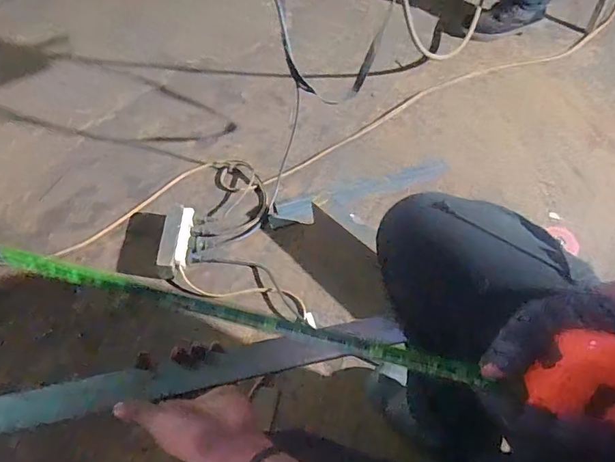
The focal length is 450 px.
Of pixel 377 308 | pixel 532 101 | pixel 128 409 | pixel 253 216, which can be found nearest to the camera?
pixel 128 409

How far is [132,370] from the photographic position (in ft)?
1.623

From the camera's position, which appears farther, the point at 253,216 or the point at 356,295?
the point at 253,216

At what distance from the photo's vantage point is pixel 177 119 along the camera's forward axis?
1.475 meters

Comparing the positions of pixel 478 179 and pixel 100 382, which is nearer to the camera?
pixel 100 382

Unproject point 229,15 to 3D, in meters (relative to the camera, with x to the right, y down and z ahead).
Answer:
(-0.319, -0.873, 1.830)

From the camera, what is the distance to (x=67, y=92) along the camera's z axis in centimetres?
150.1

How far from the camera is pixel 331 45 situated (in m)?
1.590

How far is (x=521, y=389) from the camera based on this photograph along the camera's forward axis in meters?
0.388

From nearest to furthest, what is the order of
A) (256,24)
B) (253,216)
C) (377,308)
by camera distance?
(377,308) → (253,216) → (256,24)

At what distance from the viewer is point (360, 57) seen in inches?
61.64

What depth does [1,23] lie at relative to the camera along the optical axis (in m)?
1.946

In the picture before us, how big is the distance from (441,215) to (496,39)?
1302mm

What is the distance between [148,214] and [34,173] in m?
0.419

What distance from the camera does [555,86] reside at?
1.443 metres

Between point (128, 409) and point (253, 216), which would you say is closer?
point (128, 409)

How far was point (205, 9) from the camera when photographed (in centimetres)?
185.3

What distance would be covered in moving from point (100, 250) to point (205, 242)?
0.924 ft

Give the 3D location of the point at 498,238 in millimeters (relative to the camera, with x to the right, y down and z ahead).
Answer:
(224, 9, 530)

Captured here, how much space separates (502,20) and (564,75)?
302mm

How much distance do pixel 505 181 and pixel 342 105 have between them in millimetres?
531

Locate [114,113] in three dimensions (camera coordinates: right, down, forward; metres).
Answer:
(-0.648, -0.395, 1.512)

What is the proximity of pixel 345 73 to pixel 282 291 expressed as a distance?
0.855 m
